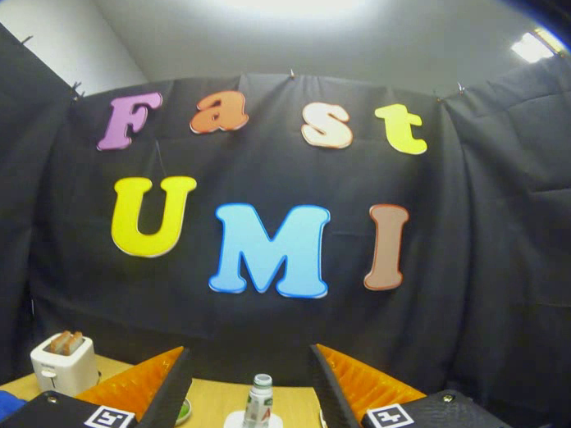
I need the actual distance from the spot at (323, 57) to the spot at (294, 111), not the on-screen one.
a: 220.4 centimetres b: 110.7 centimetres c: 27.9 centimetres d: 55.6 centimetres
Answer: b
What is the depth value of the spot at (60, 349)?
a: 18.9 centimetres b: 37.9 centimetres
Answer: b
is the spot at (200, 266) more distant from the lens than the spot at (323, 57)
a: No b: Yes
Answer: a
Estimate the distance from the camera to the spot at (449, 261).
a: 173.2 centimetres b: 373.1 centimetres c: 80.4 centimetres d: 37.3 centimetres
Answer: c
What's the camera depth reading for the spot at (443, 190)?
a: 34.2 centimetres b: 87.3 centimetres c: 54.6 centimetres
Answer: b
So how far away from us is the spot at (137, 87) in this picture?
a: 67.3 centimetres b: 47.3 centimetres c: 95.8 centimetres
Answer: c
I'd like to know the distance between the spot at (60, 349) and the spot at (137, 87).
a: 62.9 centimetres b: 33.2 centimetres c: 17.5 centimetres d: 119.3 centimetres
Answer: d
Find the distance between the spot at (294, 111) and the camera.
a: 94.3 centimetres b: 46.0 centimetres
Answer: a
